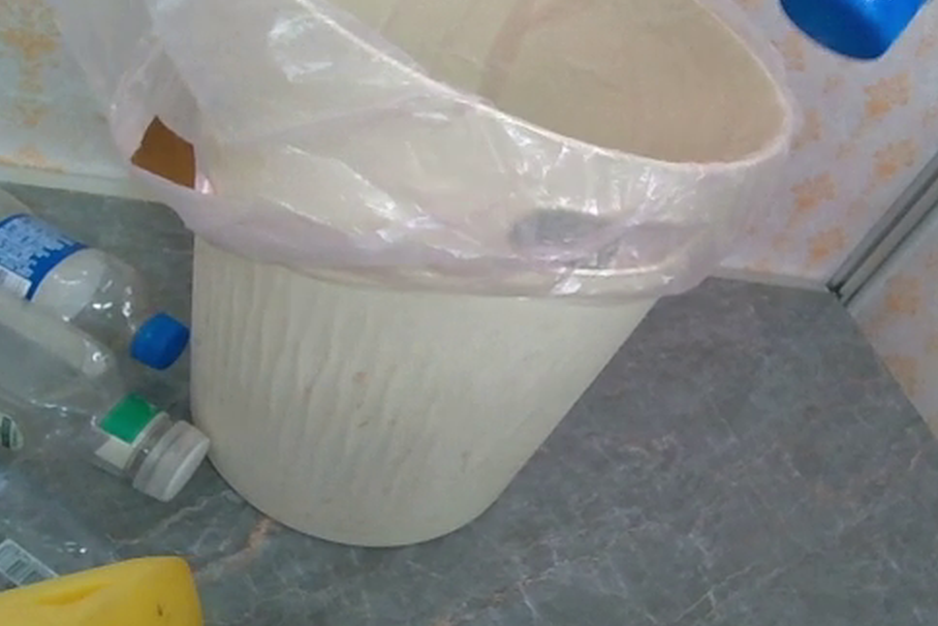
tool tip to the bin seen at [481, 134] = 17.1 centimeters
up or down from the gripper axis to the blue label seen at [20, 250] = down
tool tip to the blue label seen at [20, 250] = 44.9 centimeters
